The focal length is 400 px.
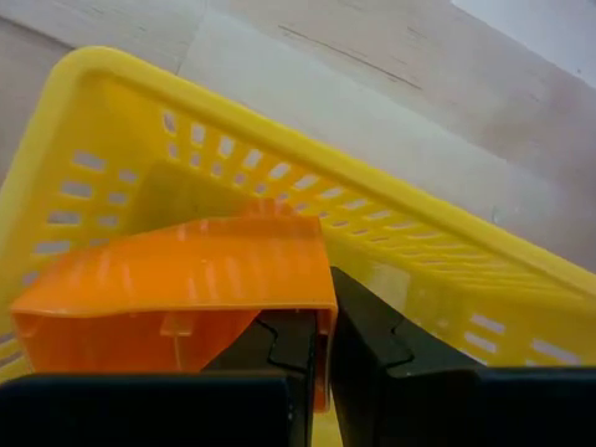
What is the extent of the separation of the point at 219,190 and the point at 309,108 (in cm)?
4.4

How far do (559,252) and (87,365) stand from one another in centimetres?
17.6

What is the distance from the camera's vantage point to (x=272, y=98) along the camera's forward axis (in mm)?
141

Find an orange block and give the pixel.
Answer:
(176, 292)

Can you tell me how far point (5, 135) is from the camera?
0.403ft

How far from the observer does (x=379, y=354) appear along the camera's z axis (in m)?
0.063

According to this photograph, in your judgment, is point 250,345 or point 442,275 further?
point 442,275

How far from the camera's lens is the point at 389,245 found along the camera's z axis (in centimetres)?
13.9

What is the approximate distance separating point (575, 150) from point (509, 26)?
58 mm

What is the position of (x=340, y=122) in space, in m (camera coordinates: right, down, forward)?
(0.015, -0.036, 0.147)

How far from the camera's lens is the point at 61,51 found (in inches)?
4.94

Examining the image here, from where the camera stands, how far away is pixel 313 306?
0.269ft

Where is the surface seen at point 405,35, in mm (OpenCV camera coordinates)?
(40, -70, 151)

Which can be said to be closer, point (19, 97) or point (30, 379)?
point (30, 379)

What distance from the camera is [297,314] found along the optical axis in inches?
3.05

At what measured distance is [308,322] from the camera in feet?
0.246

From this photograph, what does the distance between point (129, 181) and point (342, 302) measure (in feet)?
0.247

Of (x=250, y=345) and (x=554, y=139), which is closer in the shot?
(x=250, y=345)
